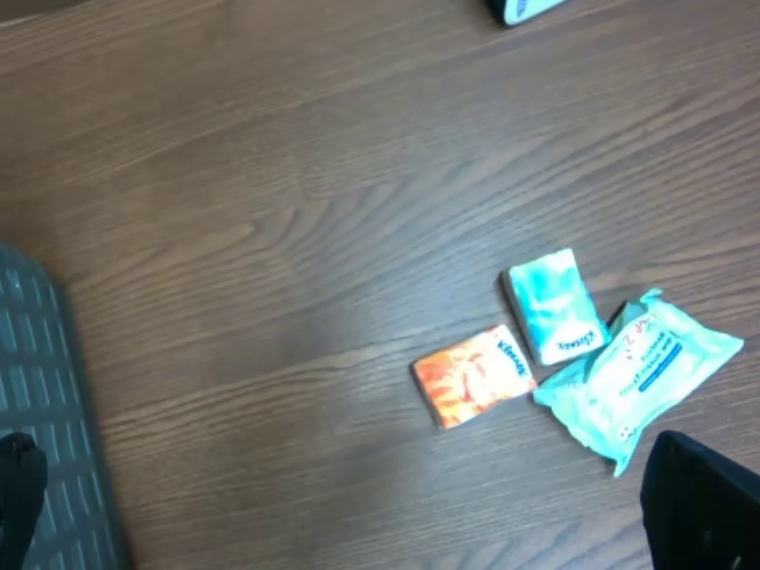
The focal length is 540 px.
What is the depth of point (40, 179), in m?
0.469
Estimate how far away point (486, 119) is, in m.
0.438
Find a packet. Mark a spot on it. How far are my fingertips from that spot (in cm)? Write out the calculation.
Where the fingertips would meet: at (321, 464), depth ~ 9.5 cm
Packet: at (618, 388), depth ~ 36.8 cm
Forward = object depth - fingertip depth = 36.8 - 9.5 = 27.3 cm
Right of the fingertips ~ 20.3 cm
Down from the fingertips ~ 4.4 cm
Straight-line distance = sqrt(forward**2 + right**2 + down**2) = sqrt(27.3**2 + 20.3**2 + 4.4**2) = 34.3 cm
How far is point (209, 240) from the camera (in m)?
0.444
